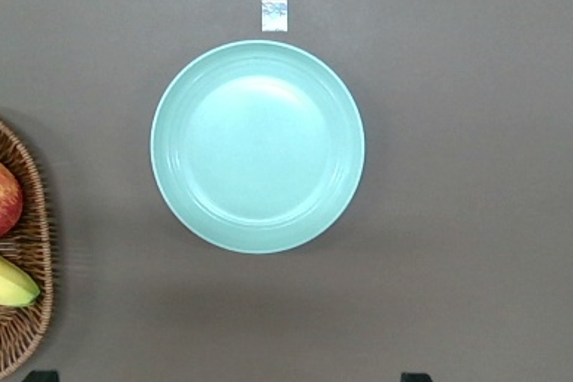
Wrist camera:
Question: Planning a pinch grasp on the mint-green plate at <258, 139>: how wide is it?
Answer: 196 mm

